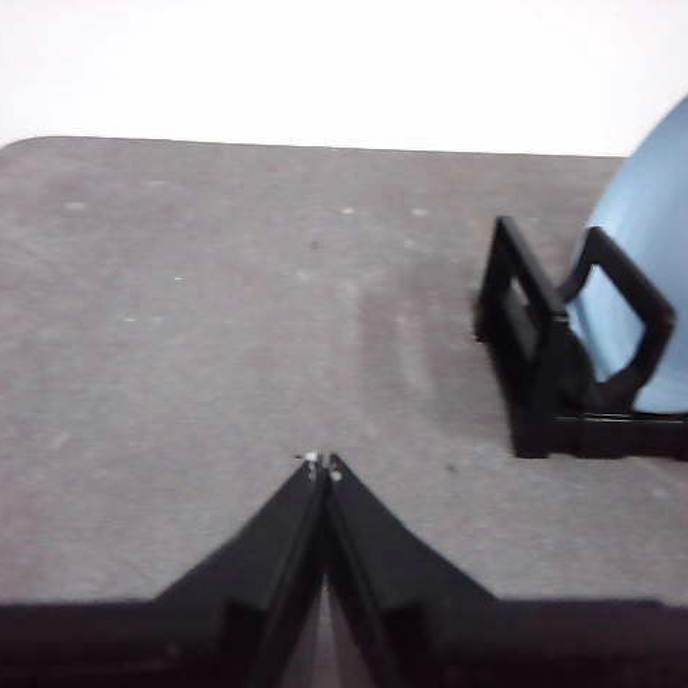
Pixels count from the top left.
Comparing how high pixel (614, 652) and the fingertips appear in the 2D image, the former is lower.
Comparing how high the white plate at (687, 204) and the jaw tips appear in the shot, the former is higher.
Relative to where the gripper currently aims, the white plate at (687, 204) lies 8.1 in right and 0.7 in up.
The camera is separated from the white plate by 14.6 in.
